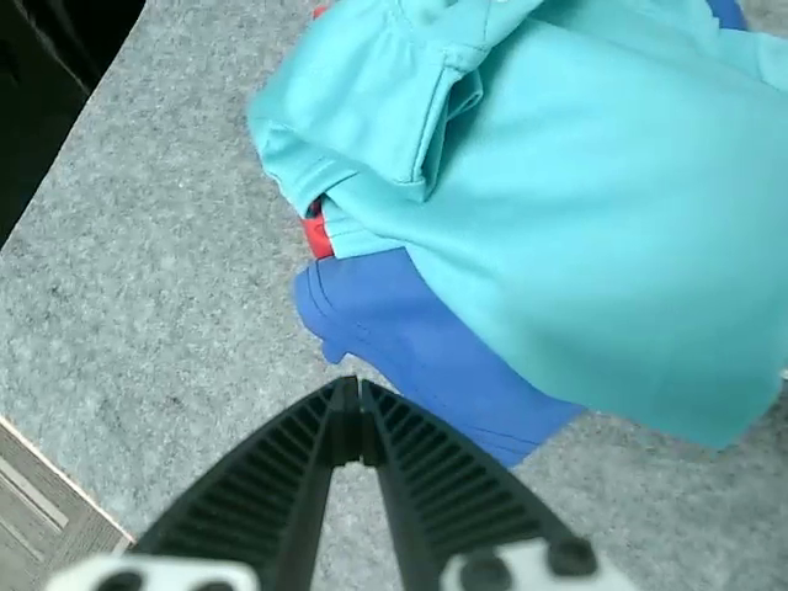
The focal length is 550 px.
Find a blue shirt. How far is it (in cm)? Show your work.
Location: (406, 334)
Edge pixels: (316, 261), (529, 452)
Size in pixels = √((529 - 316)² + (452 - 261)²) = 286 px
Physical size ≈ 13.5 cm
Distance from the camera = focal length · physical size / size in pixels = 550 · 13.5 / 286 = 26.0 cm
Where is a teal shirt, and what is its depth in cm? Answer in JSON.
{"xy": [591, 209], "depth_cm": 18.6}
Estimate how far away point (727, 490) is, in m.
0.248
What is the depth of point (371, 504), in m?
0.286
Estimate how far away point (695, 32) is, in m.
0.235
